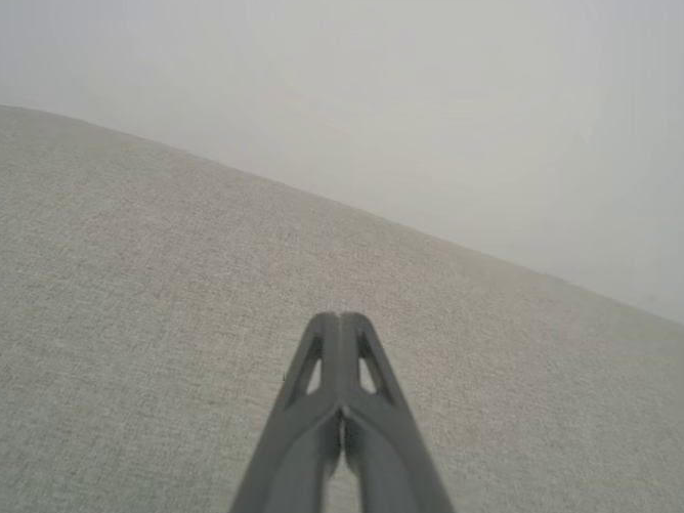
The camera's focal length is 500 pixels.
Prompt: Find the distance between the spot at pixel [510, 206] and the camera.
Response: about 70.7 centimeters

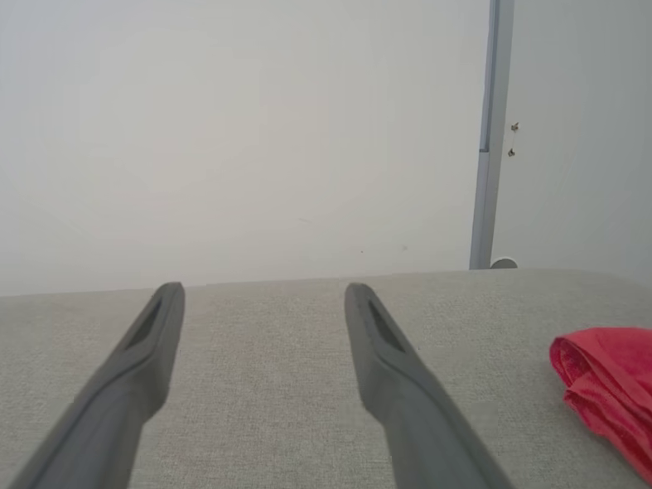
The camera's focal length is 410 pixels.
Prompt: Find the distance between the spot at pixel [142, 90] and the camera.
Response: about 52.0 centimeters

